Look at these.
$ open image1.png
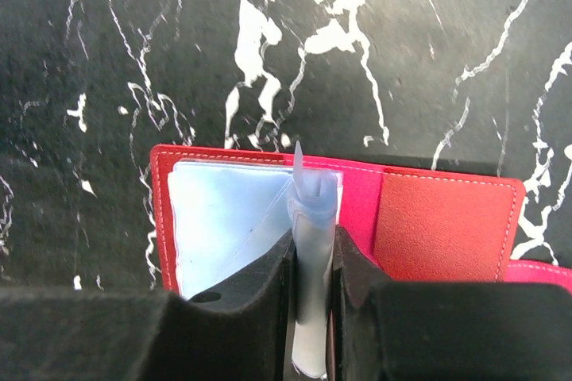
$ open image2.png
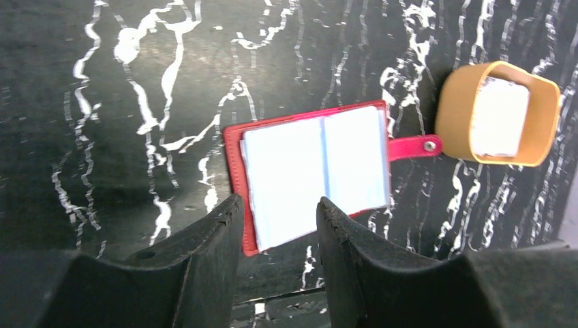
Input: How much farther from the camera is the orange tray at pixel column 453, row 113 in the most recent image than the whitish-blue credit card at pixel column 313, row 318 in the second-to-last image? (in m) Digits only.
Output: 0.162
